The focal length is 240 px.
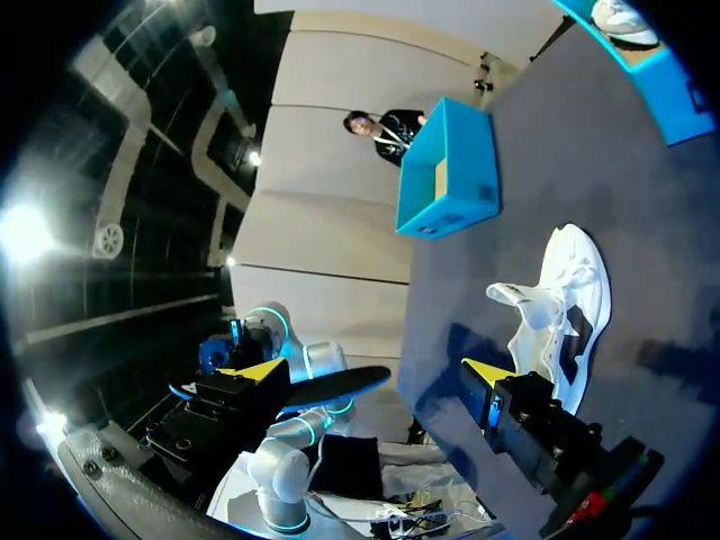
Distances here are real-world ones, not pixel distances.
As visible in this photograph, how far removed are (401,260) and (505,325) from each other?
142.5cm

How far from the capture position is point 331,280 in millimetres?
1693

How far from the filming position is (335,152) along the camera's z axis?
1.762 metres

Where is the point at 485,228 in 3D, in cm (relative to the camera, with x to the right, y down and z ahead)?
(26.3, -11.5, 51.8)

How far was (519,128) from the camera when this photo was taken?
0.374m

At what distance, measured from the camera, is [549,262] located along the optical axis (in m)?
0.266

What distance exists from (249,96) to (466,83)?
14.328 feet

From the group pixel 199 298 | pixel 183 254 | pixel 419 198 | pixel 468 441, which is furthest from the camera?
pixel 199 298

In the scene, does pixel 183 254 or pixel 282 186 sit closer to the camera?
pixel 282 186

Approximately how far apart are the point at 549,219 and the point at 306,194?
188.5 centimetres

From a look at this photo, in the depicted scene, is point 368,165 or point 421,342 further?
point 368,165

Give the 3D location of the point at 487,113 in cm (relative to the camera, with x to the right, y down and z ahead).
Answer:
(30.8, -45.0, 48.3)

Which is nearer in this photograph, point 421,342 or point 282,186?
point 421,342

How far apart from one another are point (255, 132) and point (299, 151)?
3454mm

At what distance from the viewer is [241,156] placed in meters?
4.026

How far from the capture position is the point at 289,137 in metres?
1.673

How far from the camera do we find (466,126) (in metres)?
0.457

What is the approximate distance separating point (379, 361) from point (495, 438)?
211.8 centimetres

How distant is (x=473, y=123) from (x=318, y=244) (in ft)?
4.725

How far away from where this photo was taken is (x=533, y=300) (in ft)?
0.659

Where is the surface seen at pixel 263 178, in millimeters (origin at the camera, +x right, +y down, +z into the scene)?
(-972, -857, 1776)

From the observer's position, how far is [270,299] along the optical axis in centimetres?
171.5

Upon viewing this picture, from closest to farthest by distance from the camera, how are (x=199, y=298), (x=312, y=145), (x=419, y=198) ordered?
(x=419, y=198), (x=312, y=145), (x=199, y=298)
